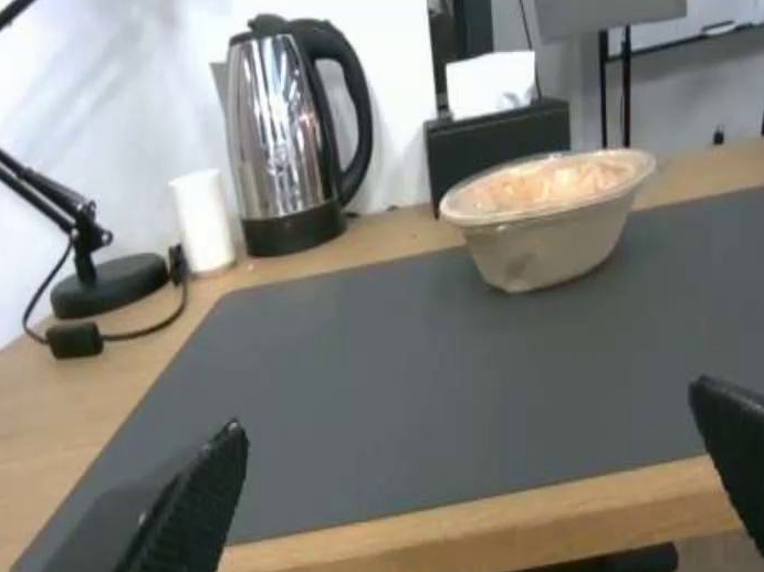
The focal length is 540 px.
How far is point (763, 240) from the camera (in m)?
0.497
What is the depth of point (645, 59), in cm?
256.9
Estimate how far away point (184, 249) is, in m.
0.710
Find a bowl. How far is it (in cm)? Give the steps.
Location: (548, 218)
Opposite edges: (466, 245), (642, 187)
Size in the image = sqrt((642 - 466)^2 + (245 - 187)^2) = 185 px
Real size: about 15.2 cm
Distance from the camera = focal length * real size / size in the image = 540 * 15.2 / 185 = 44.4 cm
